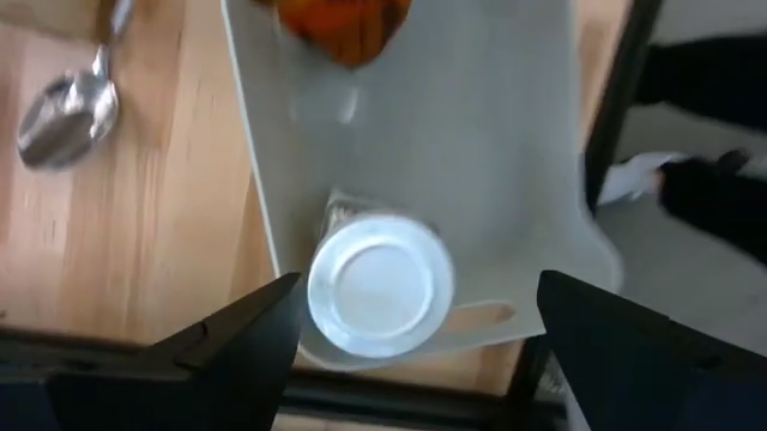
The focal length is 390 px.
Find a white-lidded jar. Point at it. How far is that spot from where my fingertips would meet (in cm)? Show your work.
Where the fingertips would meet: pixel (422, 286), depth ≈ 11.0 cm
White-lidded jar: pixel (380, 285), depth ≈ 10.3 cm
Ahead = object depth − fingertip depth = 10.3 − 11.0 = -0.7 cm
Right of the fingertips ≈ -1.2 cm
Down from the fingertips ≈ -0.1 cm
Straight-line distance = √(ahead² + right² + down²) = √((-0.7)² + (-1.2)² + (-0.1)²) = 1.4 cm
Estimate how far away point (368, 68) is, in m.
0.206
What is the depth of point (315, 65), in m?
0.202
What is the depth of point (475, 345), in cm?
16.1
